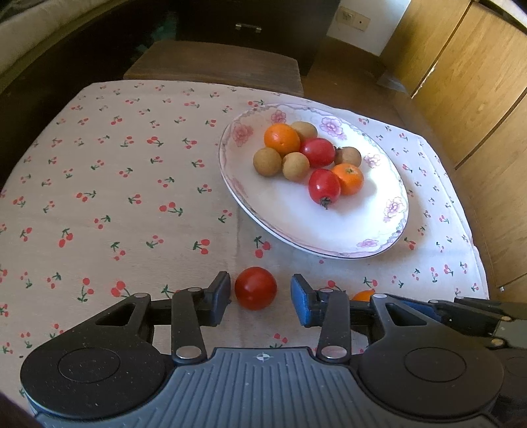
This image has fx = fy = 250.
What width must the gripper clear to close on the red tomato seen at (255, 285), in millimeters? 27 mm
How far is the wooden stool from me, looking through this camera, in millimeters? 311 mm
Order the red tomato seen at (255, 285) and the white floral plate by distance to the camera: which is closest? the red tomato
